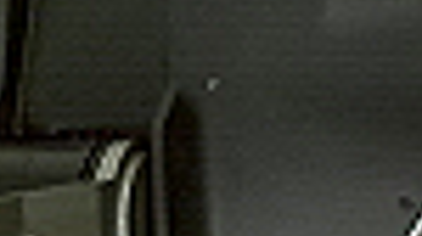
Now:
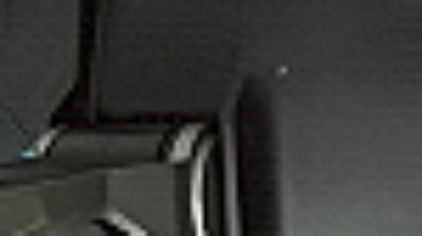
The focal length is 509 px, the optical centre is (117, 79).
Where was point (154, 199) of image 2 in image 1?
[75, 224]
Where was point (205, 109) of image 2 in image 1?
[136, 122]
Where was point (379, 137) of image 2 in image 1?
[307, 155]
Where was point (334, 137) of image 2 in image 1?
[264, 155]
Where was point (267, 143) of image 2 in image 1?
[196, 160]
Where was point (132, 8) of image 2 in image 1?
[62, 16]
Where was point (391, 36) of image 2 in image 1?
[319, 52]
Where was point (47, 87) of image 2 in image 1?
out of view
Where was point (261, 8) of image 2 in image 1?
[192, 20]
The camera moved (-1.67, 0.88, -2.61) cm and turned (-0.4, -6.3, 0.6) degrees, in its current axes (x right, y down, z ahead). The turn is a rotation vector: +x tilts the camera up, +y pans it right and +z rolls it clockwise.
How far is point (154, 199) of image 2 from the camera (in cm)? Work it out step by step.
Same point in image 1: (75, 224)
Lens distortion: small
With the camera's turn undone = (75, 224) rotated by (0.4, 6.3, -0.6) degrees = (133, 220)
Parallax in x = 133 - 154 = -21 px
Pixels from centre = 133 - 117 = 16 px
Depth = (focal length * move right - pixels from centre * move ahead) / parallax = (509 * (-1.67) - 16 * (-2.61)) / (-21) = (-850.03 - (-41.76)) / (-21) = -808.27 / (-21) = 38.5 cm
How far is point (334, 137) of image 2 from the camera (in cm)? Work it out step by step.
Same point in image 1: (264, 155)
Lens distortion: small
With the camera's turn undone = (264, 155) rotated by (0.4, 6.3, -0.6) degrees = (328, 152)
Parallax in y = 152 - 137 = 15 px
Pixels from centre = 152 - 79 = 73 px
Depth = (focal length * move down - pixels from centre * move ahead) / parallax = (509 * 0.88 - 73 * (-2.61)) / 15 = (447.92 - (-190.53)) / 15 = 638.45 / 15 = 42.6 cm
